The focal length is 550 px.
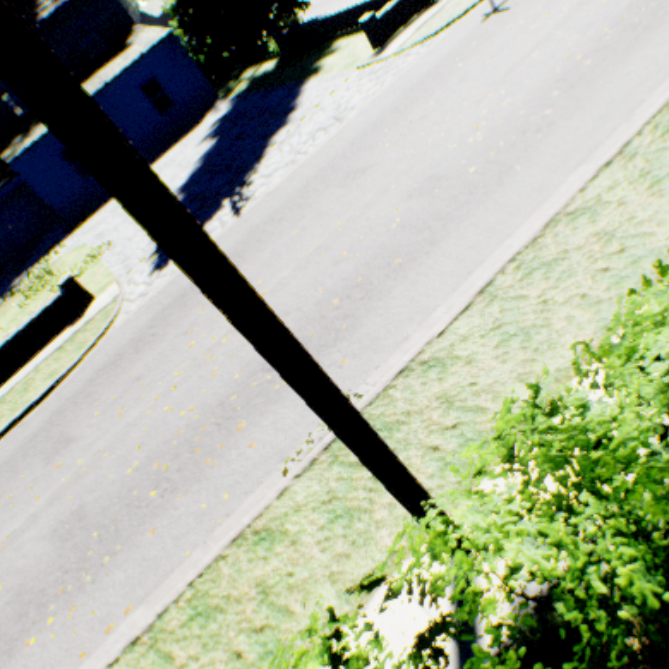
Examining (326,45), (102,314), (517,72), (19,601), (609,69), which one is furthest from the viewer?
(326,45)

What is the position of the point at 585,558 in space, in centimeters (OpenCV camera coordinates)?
(107, 95, 216)

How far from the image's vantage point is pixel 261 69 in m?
30.1

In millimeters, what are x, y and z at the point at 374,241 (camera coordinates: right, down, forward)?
(706, -1521, 9506)

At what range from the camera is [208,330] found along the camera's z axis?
1071 centimetres

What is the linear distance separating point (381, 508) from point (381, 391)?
162 cm

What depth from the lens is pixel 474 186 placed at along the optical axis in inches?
352

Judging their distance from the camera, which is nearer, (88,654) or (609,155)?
(88,654)

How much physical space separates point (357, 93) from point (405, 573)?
1576 centimetres

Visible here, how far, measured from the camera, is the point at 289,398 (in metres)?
7.60

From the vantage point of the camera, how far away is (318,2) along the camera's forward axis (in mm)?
36167

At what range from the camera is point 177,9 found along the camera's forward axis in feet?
82.7

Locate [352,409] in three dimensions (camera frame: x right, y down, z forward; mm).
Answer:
(116, 474, 3359)

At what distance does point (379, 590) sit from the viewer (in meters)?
4.51

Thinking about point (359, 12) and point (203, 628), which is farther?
point (359, 12)

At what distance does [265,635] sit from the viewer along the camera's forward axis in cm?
484

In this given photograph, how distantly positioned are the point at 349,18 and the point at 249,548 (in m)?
22.8

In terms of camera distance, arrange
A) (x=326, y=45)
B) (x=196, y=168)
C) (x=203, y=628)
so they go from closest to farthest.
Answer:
(x=203, y=628), (x=196, y=168), (x=326, y=45)

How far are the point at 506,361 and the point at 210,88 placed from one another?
29574 millimetres

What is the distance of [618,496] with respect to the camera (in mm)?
2289

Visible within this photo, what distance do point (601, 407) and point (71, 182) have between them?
3083 centimetres

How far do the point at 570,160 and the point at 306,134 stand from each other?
9.85 meters

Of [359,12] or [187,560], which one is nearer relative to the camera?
[187,560]
